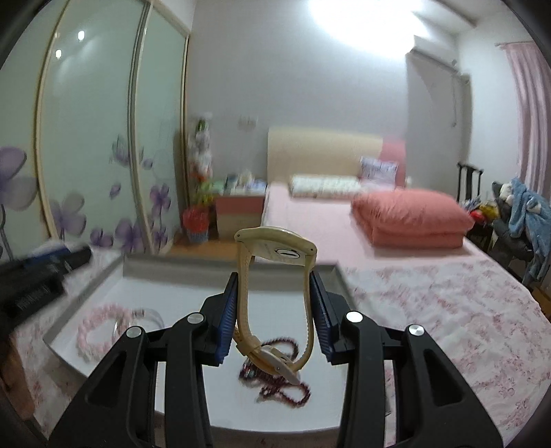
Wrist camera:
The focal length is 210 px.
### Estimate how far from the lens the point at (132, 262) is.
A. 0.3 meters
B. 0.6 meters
A

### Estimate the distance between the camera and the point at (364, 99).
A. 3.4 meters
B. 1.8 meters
B

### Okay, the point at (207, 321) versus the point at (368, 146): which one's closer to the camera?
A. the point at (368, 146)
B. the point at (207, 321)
B

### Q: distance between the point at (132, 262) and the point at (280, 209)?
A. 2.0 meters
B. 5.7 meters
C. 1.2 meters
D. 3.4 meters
C

